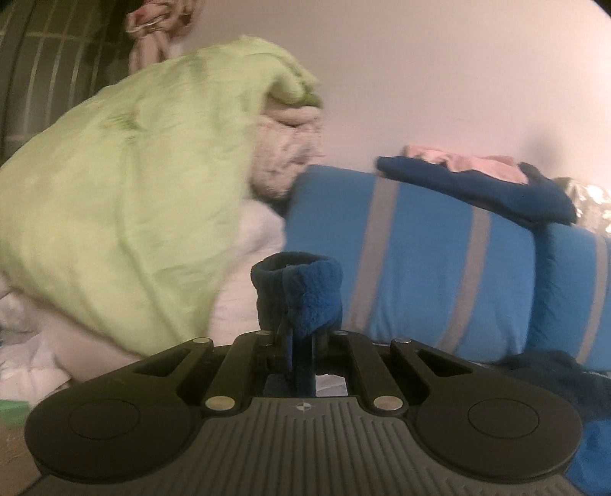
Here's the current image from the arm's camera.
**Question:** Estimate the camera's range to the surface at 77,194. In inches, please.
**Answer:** 8

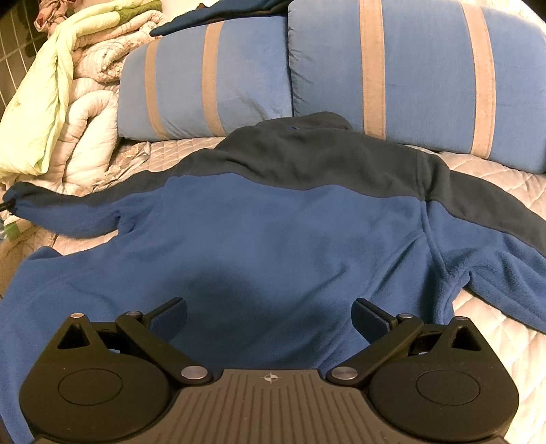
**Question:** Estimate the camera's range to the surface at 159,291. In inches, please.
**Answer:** 11

